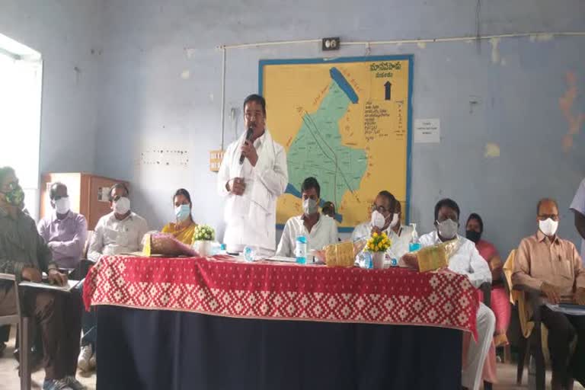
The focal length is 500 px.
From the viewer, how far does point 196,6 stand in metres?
5.35

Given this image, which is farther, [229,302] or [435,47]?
[435,47]

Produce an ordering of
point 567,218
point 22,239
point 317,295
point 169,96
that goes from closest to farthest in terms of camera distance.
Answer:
point 317,295
point 22,239
point 567,218
point 169,96

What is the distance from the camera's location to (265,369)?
232cm

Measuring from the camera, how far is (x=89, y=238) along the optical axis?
14.9 ft

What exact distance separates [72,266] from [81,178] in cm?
93

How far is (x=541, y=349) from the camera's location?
2.92 meters

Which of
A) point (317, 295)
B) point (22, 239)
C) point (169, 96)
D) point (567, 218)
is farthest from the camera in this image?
point (169, 96)

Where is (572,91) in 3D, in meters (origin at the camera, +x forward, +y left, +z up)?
(4.55, -2.52, 0.93)

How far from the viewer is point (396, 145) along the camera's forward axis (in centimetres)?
482

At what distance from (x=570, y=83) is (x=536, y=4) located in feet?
2.57

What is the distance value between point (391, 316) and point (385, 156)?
282 cm

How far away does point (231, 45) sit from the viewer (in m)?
5.25

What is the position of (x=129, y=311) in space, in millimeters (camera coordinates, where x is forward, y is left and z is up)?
(2449, 793, -567)

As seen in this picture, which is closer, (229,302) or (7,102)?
(229,302)

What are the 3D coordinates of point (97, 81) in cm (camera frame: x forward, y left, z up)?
(557, 216, 125)

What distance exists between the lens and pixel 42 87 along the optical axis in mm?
4840

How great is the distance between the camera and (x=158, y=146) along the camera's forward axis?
5414mm

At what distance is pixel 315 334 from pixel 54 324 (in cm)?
152

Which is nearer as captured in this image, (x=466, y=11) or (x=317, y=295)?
(x=317, y=295)

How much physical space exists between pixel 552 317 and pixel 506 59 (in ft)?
8.81

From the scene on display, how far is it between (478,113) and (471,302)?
9.81 feet

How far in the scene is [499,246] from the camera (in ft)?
15.2
